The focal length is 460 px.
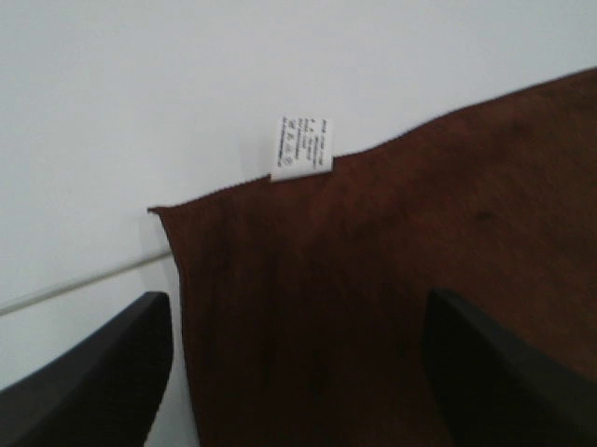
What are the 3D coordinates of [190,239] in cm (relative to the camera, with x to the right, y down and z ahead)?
(-5.0, 1.7, 21.6)

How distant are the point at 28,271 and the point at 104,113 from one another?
0.10 metres

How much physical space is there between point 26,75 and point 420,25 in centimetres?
23.7

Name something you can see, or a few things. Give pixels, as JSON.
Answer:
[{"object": "white tag", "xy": [300, 147]}]

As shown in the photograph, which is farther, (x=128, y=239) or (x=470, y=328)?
(x=128, y=239)

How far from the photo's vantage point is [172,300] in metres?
0.21

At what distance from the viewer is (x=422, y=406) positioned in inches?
7.18

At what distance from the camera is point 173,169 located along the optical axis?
24.0 cm

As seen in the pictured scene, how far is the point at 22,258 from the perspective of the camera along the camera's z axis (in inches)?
8.58

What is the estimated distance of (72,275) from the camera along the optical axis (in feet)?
0.70

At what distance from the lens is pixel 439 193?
0.23 metres

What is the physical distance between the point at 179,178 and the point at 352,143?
0.09 m

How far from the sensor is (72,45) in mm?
284

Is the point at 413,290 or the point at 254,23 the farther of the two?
the point at 254,23

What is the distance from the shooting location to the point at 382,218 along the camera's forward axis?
0.734ft

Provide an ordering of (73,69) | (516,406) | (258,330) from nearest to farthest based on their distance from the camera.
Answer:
(516,406) → (258,330) → (73,69)

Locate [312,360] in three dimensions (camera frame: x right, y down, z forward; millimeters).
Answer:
(6, 66, 192)

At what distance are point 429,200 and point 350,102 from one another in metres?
0.07
